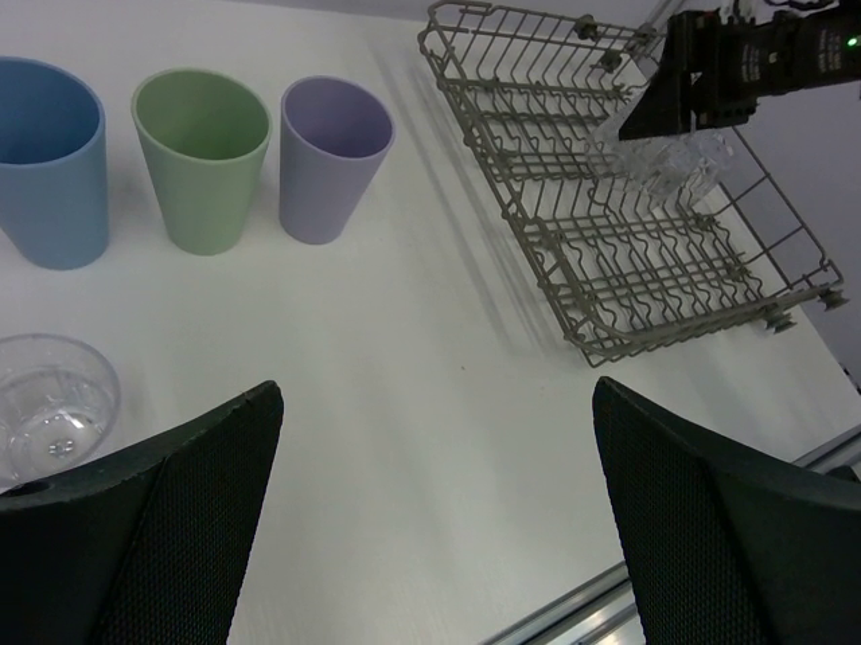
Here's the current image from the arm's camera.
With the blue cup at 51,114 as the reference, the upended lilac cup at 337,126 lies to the right in the picture.
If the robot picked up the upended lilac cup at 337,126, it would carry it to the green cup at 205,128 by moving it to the left in the frame.
